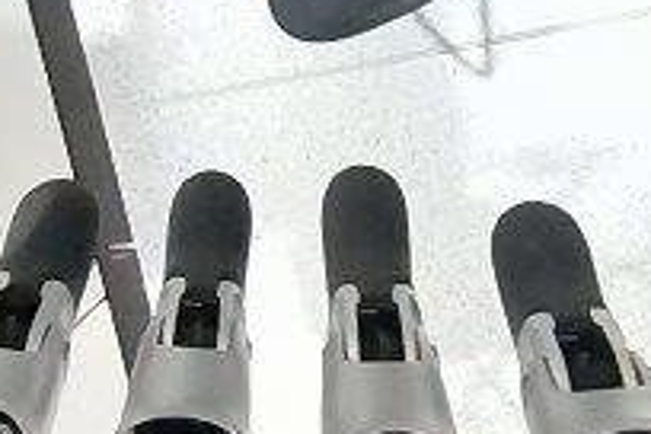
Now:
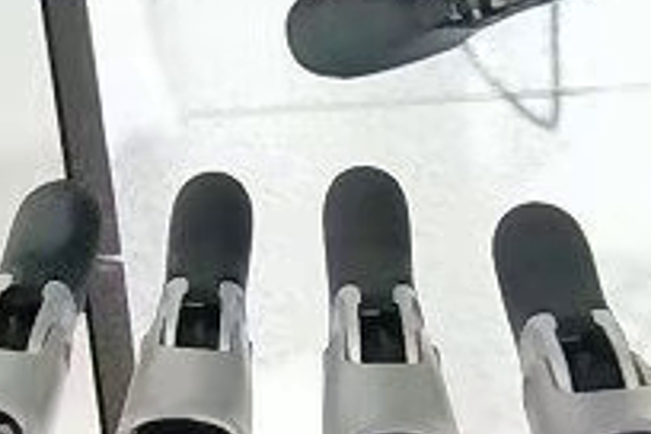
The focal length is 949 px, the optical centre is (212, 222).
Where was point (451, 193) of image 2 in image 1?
[446, 140]
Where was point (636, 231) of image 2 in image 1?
[629, 156]
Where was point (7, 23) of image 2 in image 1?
out of view
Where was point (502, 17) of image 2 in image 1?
out of view
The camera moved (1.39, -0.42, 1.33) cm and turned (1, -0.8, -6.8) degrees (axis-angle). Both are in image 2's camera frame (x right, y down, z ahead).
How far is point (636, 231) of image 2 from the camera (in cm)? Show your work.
Same point in image 1: (629, 156)
Lens distortion: small
Corrected for the turn = (629, 156) rotated by (-1, 0.8, 6.8) degrees = (649, 223)
Disparity in x = 649 − 636 = 13 px
Pixels from centre = 649 − 212 = 437 px
Depth = (focal length × move right − pixels from centre × move ahead) / disparity = (949 × 1.39 − 437 × 1.33) / 13 = (1319.11 − 581.21) / 13 = 737.9 / 13 = 56.8 cm
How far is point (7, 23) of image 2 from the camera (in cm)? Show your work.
Same point in image 1: out of view, so can't triangulate
Depth by eye ≈ 51.0 cm
